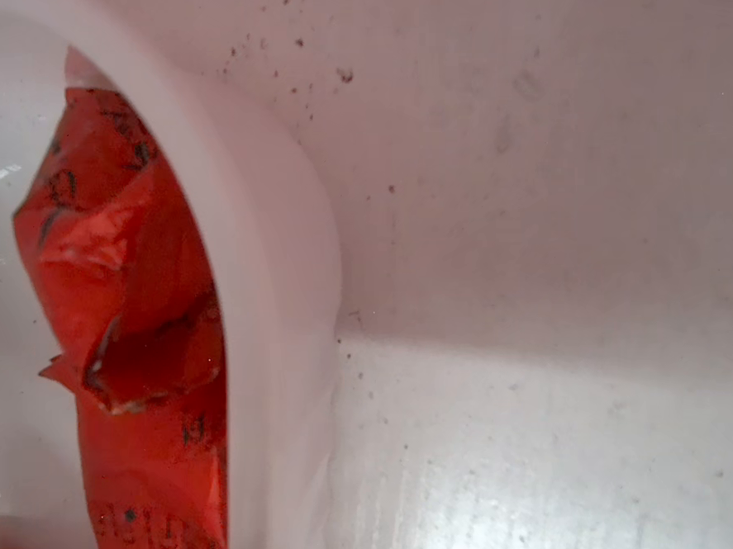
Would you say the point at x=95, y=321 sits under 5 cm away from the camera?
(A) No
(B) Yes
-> (A)
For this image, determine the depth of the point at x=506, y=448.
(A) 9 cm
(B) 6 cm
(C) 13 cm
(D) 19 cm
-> (C)
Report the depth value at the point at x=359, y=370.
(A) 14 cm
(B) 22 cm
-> (A)
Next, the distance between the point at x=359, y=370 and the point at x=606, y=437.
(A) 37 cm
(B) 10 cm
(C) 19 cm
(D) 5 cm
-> (D)
